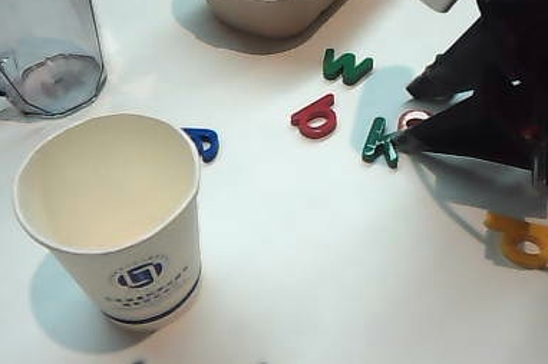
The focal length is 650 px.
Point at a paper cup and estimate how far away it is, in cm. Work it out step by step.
Location: (114, 217)
Edge pixels: (59, 134), (200, 283)
Span in the image = sqrt((200 - 59)**2 + (283 - 134)**2) = 205 px
True span ~ 9.6 cm
Depth = focal length * true span / span in the image = 650 * 9.6 / 205 = 30.4 cm
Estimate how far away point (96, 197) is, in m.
0.303
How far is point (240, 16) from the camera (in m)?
0.428
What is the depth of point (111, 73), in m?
0.436
